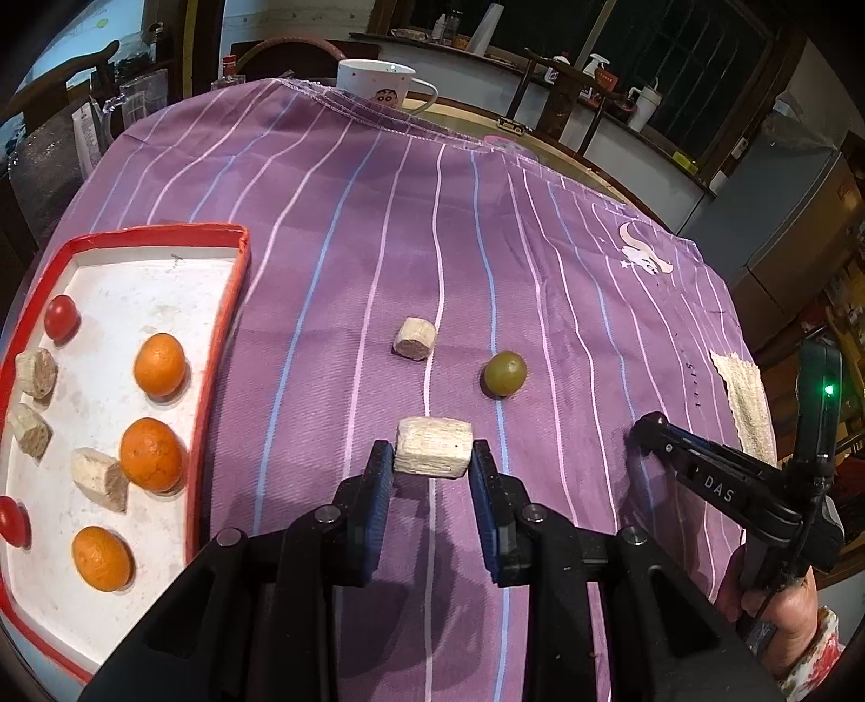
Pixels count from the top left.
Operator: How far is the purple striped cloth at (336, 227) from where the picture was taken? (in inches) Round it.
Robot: 9 inches.
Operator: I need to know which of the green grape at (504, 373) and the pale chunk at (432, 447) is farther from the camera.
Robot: The green grape.
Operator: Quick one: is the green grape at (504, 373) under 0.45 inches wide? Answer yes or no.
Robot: No.
